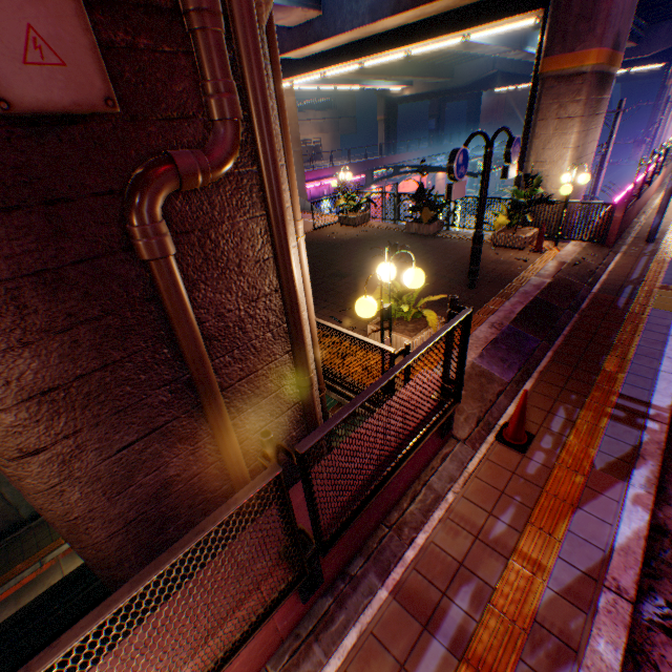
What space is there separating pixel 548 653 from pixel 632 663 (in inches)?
29.4

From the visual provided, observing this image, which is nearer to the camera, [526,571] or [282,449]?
[282,449]

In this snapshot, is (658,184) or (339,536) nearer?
(339,536)

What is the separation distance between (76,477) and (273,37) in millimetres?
4301

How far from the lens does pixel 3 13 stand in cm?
165

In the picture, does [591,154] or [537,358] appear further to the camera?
[591,154]

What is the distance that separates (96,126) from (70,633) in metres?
2.69

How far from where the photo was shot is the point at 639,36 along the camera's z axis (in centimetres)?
2714

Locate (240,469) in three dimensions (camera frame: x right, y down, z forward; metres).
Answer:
(-1.01, 1.42, 3.57)

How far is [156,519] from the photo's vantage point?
3.40 m

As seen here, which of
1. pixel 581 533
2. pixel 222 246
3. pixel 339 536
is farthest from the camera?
pixel 581 533

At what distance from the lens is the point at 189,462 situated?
347 cm

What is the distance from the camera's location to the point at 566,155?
10359mm

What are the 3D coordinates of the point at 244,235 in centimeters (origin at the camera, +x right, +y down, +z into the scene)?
(-86, -94, 314)

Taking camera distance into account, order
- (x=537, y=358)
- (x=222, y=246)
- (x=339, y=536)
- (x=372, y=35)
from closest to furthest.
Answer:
(x=339, y=536), (x=222, y=246), (x=537, y=358), (x=372, y=35)

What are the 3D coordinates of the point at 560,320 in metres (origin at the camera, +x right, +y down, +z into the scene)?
(4.70, -0.32, 7.05)

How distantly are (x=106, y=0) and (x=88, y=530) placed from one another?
3.94m

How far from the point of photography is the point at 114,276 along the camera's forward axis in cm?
249

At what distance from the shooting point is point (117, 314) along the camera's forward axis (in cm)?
257

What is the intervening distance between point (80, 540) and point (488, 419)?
16.3 ft

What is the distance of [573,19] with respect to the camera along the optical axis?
29.4ft

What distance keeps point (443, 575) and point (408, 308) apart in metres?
3.96

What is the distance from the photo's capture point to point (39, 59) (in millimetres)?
1780
